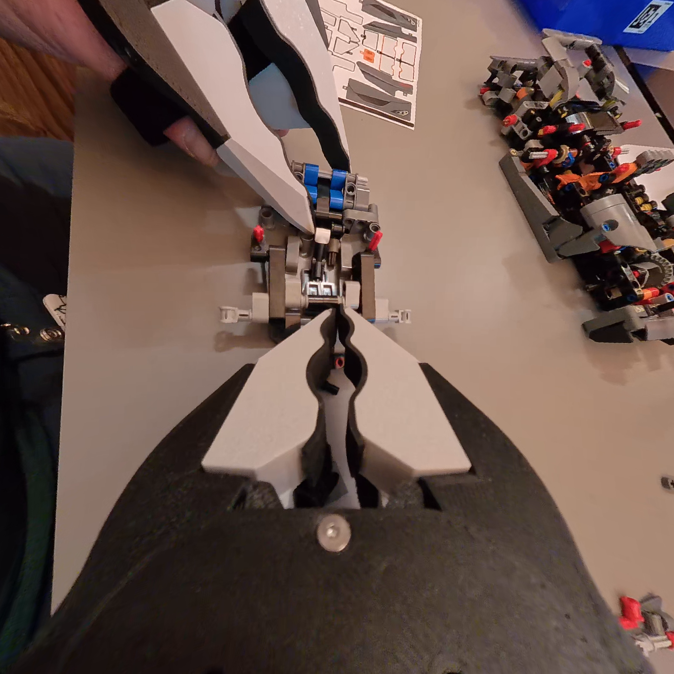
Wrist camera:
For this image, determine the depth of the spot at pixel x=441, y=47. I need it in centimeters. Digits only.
28.1
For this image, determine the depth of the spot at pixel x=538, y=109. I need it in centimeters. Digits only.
24.0
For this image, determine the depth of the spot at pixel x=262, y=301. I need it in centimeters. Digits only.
14.4
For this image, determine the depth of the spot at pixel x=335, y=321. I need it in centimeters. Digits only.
12.8
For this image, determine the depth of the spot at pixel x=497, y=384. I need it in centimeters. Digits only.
18.3
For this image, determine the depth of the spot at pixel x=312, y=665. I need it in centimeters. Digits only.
3.7
